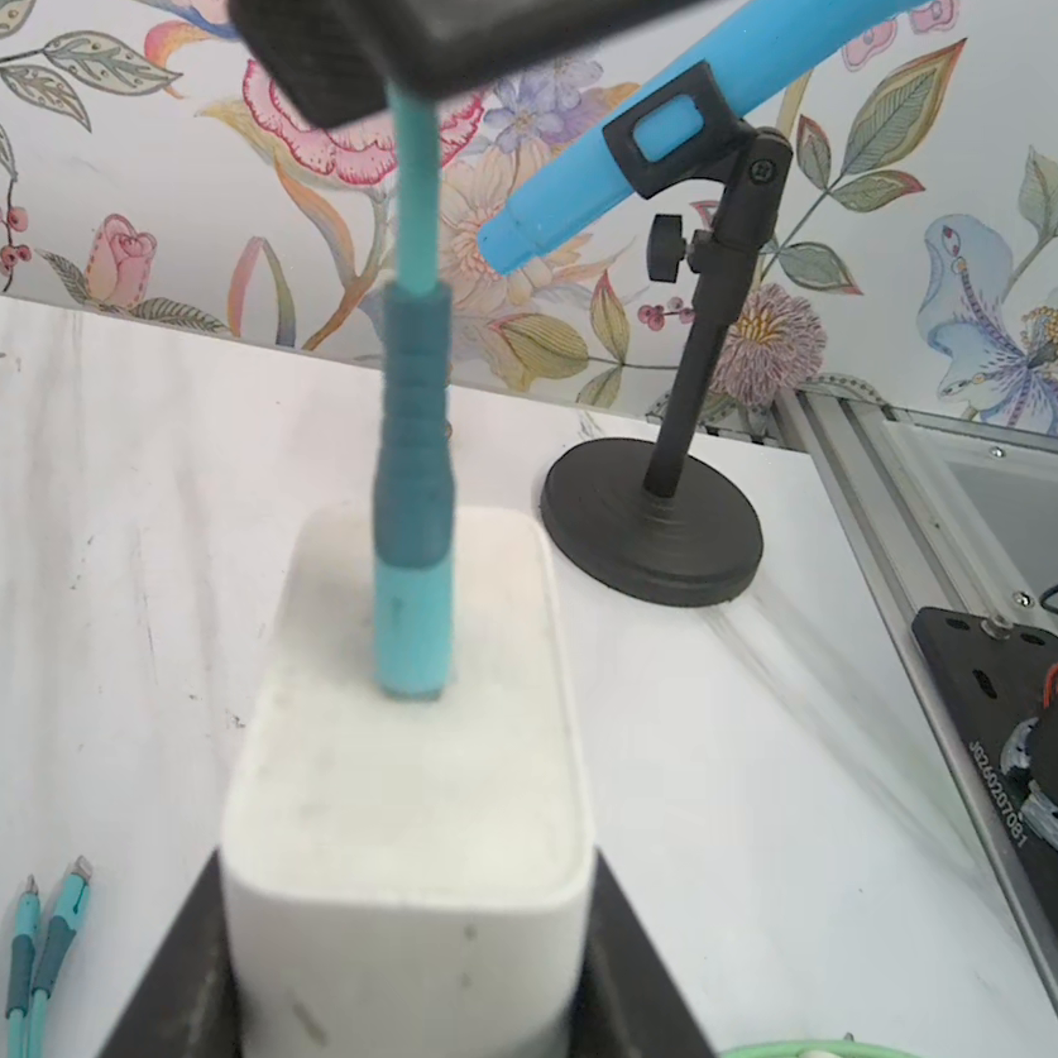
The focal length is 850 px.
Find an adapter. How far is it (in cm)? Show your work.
Pixel: (412, 788)
Edges: (220, 846), (594, 846)
Size in pixels = 594 - 220 = 374 px
Real size ≈ 3.0 cm
Distance from the camera = focal length × real size / size in pixels = 850 × 3.0 / 374 = 6.8 cm
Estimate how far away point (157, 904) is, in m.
0.260
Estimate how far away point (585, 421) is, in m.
0.525
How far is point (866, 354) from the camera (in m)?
0.583
